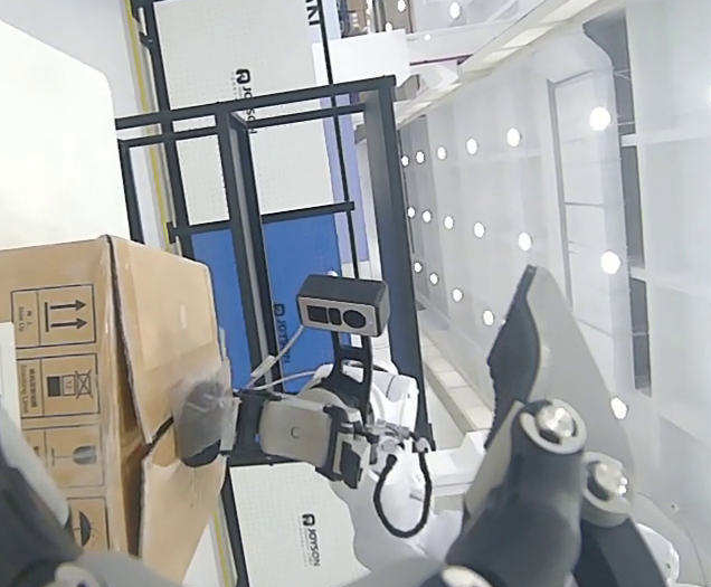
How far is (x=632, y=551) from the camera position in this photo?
0.281ft

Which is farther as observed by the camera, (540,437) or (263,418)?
(263,418)

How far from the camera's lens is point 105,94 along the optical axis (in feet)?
2.381

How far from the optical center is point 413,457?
0.473 m

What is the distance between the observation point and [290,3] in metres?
2.966

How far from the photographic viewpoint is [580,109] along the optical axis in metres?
5.428

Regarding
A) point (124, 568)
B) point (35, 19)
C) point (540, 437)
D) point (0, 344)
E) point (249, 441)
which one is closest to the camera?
point (124, 568)

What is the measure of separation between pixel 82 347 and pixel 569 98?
6.029m

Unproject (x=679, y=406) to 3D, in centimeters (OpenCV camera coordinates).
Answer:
(283.1, 98.3, 521.2)

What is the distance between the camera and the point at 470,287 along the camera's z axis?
280.07 inches

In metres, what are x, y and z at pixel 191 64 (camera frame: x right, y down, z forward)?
(-0.955, -1.358, 2.972)

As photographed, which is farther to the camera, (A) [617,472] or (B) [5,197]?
(B) [5,197]

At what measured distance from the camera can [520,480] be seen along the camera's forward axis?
79 millimetres

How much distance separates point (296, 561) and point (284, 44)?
10.807ft

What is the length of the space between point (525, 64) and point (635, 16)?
1162mm

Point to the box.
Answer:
[163,319]

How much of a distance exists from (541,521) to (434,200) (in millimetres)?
7238

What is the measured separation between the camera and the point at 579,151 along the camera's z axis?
217.90 inches
